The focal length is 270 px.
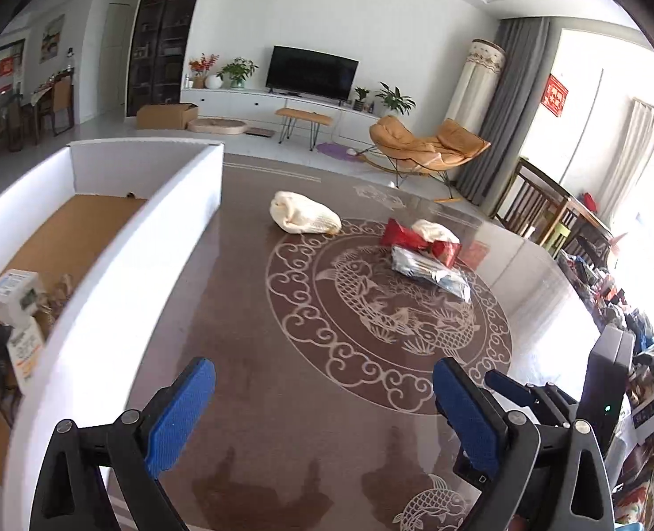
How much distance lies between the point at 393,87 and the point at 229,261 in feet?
9.55

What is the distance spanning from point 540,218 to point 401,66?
6.564 ft

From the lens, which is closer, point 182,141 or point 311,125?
point 182,141

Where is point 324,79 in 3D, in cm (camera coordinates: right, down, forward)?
(-1.8, -192.1, 232.9)

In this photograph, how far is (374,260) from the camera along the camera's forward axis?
14.55 inches

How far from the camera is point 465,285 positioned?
35.8 cm

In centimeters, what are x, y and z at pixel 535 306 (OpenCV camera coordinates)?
(40.5, 7.2, 41.0)

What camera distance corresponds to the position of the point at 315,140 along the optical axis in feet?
8.16

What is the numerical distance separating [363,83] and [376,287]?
2814 mm

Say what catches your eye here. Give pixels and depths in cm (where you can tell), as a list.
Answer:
- white tube (25,352)
- white container (120,286): 14.1 cm
- clear plastic box (14,295)

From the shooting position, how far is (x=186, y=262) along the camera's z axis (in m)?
0.28

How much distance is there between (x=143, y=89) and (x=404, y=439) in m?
3.64

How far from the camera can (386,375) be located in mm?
237

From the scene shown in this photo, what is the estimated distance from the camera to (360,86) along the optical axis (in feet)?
7.82

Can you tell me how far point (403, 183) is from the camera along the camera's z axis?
210.8 centimetres

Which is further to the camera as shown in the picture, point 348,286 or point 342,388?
point 348,286

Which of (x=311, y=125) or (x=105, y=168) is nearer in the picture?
(x=105, y=168)

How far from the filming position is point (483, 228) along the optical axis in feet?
2.00
